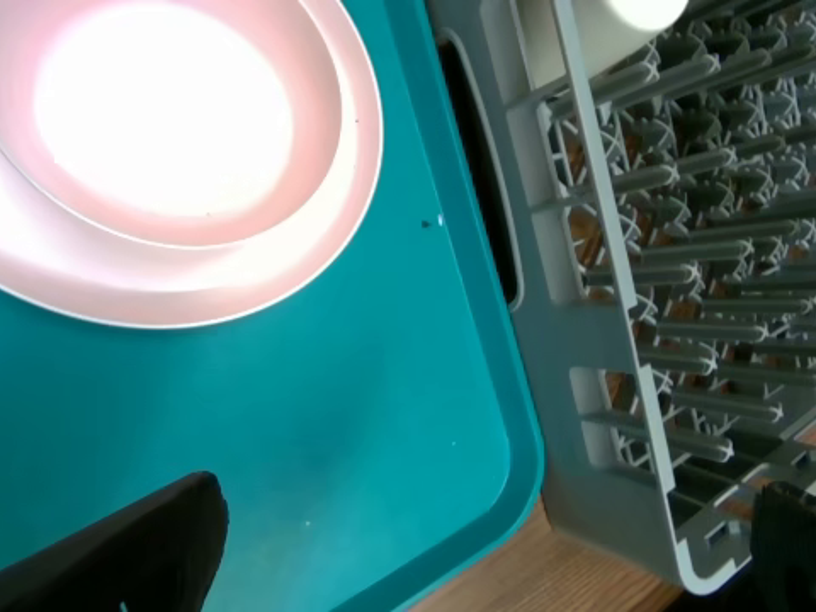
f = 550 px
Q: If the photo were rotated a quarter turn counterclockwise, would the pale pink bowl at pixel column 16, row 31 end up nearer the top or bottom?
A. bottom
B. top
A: A. bottom
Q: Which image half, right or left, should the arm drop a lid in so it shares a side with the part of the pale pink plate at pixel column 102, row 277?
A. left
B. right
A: A. left
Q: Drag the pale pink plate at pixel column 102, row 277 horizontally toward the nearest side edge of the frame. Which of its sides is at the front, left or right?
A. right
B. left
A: B. left
